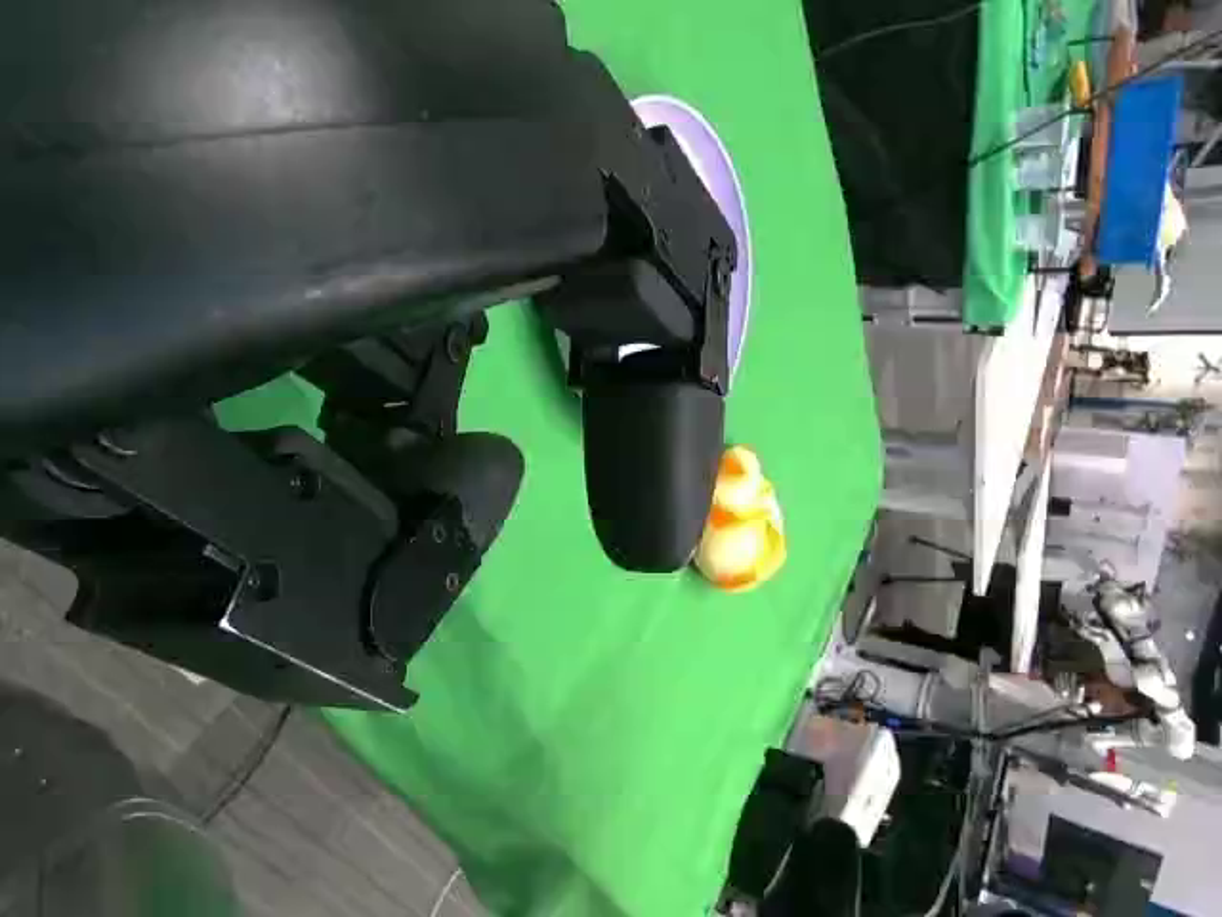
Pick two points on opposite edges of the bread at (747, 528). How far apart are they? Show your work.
Physical span ≈ 8.9 cm
Edge pixels: (731, 591), (762, 471)
Span in the image = √((762 − 731)² + (591 − 471)²) = 124 px
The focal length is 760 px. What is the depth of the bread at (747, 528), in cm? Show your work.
Depth = focal length × physical span / span in the image = 760 × 8.9 / 124 = 54.5 cm
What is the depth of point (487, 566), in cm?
36.0
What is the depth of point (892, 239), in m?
1.083
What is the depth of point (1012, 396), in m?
1.416
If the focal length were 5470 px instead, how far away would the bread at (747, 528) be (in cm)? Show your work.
Depth = focal length × physical span / span in the image = 5470 × 8.9 / 124 = 392.6 cm
